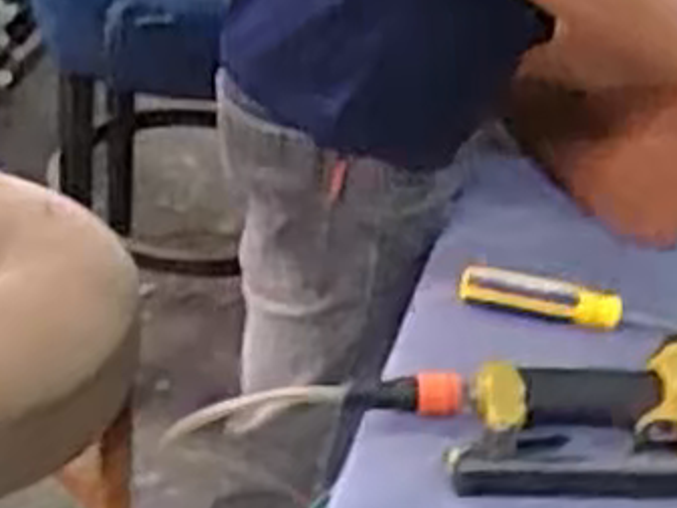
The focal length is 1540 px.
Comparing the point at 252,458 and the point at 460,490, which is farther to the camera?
the point at 252,458

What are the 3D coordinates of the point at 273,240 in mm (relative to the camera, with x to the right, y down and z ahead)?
(-53, -10, 1245)

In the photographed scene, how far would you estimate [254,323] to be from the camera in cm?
129.1

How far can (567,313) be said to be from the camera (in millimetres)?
1131

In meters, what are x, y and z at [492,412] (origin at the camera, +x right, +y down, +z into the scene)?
(0.099, 0.103, 0.997)

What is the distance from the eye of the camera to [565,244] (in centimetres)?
124.8

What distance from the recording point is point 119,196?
108.05 inches

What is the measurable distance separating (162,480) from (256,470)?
2.674ft

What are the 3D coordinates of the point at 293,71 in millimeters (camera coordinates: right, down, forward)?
(-38, -150, 1281)

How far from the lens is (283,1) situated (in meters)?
1.272

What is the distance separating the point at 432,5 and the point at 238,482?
0.480 m

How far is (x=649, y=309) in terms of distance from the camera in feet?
3.760

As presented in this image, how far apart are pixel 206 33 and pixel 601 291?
3.157 ft

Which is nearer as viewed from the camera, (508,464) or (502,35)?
(508,464)

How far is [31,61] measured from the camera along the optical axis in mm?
2784

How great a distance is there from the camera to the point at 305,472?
4.420 feet

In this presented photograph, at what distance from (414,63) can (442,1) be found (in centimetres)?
6.9

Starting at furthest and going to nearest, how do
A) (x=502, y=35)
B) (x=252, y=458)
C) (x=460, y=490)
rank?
(x=252, y=458)
(x=502, y=35)
(x=460, y=490)

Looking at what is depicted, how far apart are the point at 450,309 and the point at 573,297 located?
9.1 centimetres

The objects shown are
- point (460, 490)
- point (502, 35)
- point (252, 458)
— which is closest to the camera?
point (460, 490)

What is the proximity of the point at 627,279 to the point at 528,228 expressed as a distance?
10.6 centimetres

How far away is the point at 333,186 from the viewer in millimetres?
1181

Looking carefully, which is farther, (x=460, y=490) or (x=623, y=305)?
(x=623, y=305)
